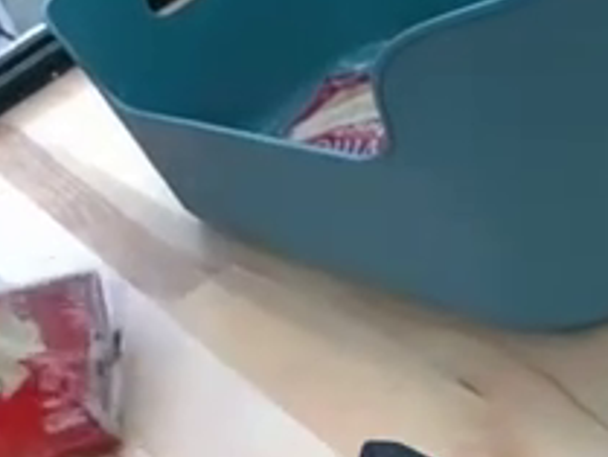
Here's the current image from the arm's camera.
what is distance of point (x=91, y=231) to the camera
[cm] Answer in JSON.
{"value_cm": 49.3}

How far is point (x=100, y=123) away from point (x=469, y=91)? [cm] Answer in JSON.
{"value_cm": 40.7}

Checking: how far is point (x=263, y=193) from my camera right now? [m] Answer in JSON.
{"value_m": 0.368}

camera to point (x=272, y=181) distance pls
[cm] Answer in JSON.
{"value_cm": 35.5}

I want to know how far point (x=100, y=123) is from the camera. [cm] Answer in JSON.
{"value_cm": 62.1}

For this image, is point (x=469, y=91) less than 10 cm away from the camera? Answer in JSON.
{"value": false}

